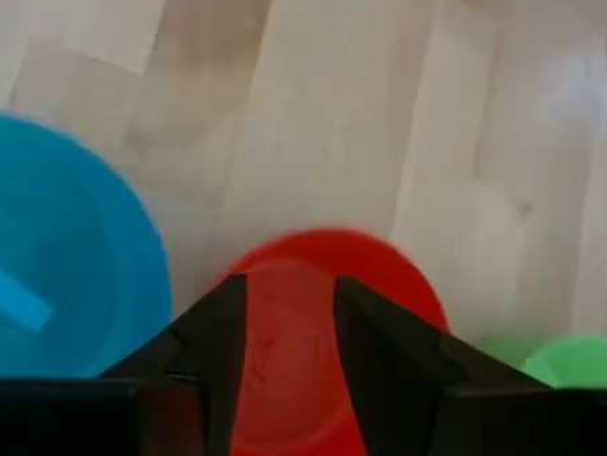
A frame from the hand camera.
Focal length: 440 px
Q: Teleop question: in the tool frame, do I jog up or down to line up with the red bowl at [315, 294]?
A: down
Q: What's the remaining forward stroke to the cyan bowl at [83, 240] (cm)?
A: 7.0
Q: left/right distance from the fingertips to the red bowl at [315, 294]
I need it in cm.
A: right 2.2
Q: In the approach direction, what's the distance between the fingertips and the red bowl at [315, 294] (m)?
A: 0.091
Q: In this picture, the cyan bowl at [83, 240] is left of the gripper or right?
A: left
